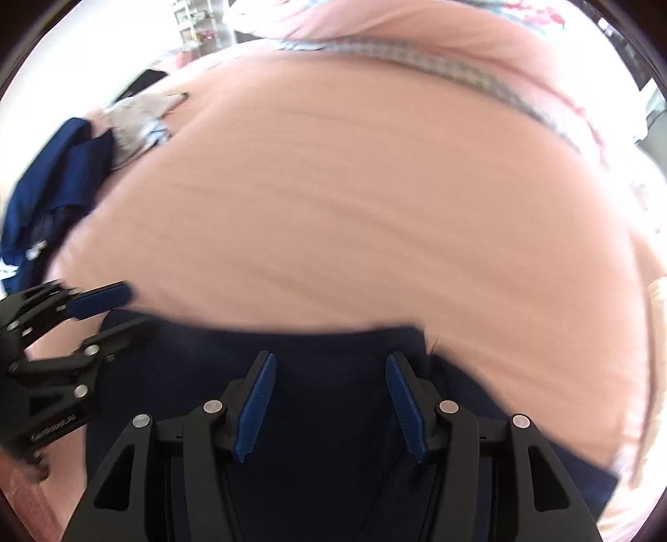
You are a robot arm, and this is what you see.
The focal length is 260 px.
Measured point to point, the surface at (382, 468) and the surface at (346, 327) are 0.074 m apart.
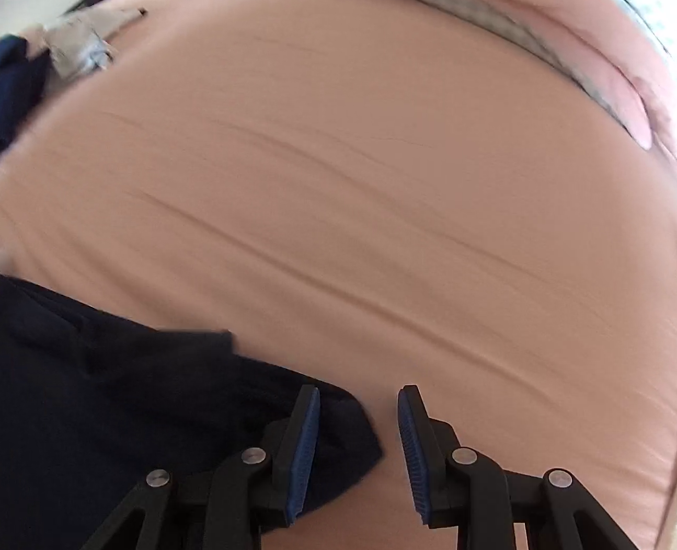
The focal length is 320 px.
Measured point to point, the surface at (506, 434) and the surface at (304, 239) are 0.138 m apart.
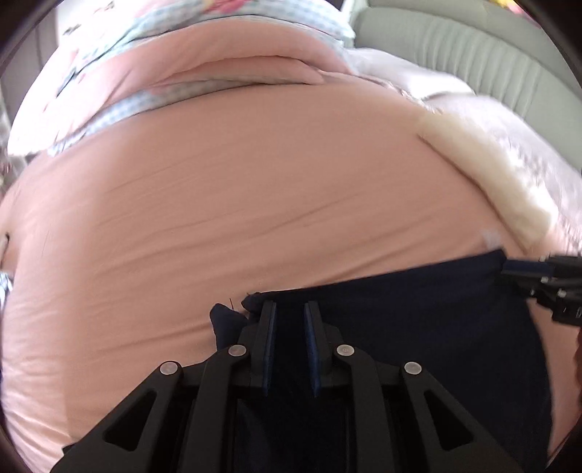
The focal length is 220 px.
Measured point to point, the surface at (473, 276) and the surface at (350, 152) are 0.167 m apart.
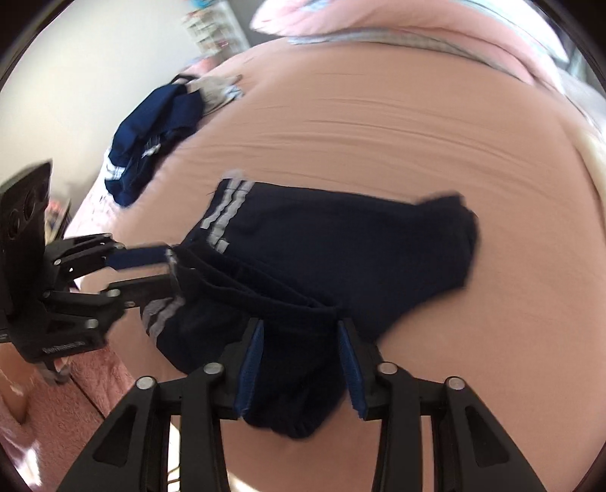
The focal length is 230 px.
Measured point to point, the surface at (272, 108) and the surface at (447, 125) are 0.273 m apart.
